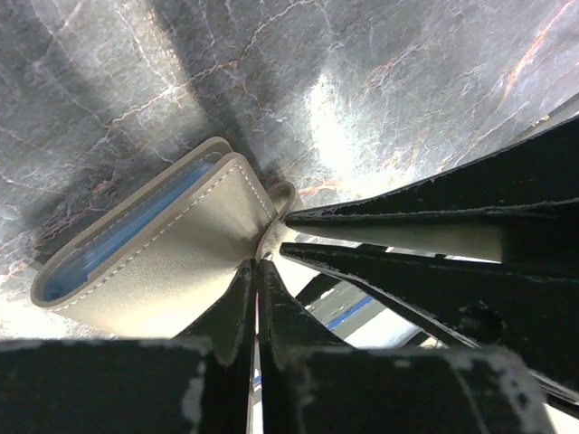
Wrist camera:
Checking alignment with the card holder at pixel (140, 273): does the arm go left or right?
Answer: left
